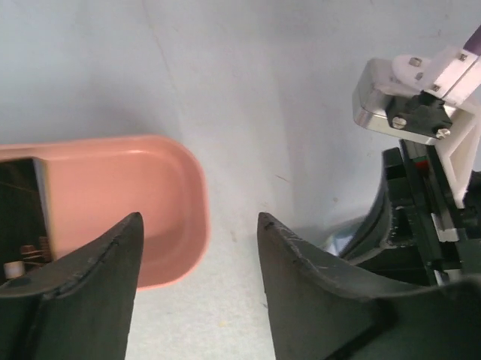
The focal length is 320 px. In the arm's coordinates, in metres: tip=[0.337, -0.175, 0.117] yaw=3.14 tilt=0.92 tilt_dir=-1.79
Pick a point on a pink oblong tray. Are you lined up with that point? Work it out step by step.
Pink oblong tray: pixel (183, 195)
Going straight down, the gripper lands at: (163, 205)
Gap right in the picture ≈ 0.017 m
Gap up in the picture ≈ 0.008 m
Picture right, in the arm's axes = (cos(yaw), sin(yaw)) = (cos(3.14), sin(3.14)) = (-1.000, 0.002)
Picture up, in the arm's axes = (-sin(yaw), cos(yaw)) = (-0.002, -1.000)
Move = gap right × picture right + gap up × picture up = 0.017 × (-1.000, 0.002) + 0.008 × (-0.002, -1.000) = (-0.017, -0.008) m
Target = tip + move = (0.337, -0.175) + (-0.017, -0.008) = (0.320, -0.183) m
Length of the move = √((-0.017)² + (-0.008)²) = 0.019 m
Lined up (within 0.02 m)? 0.019 < 0.02, so yes
